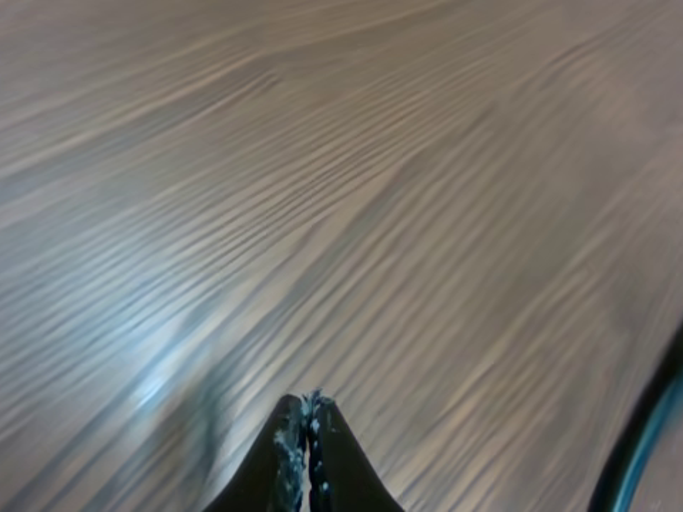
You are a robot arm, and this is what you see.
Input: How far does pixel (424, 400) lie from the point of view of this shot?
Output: 9.6 in
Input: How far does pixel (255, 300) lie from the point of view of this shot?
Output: 8.7 in
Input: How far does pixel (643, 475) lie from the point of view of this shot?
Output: 11.7 in
